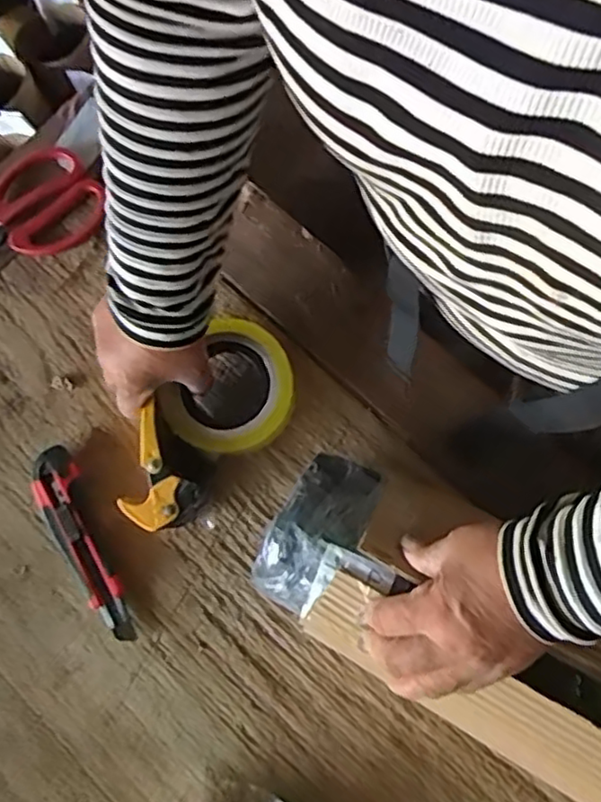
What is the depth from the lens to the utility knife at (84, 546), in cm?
57.4
